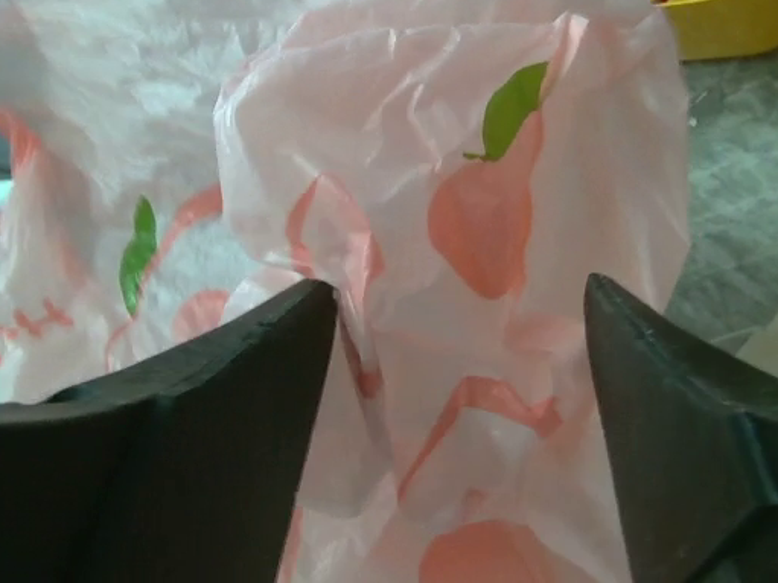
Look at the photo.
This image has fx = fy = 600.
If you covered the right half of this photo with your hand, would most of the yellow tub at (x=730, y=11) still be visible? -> no
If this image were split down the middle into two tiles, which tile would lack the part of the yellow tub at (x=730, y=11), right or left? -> left
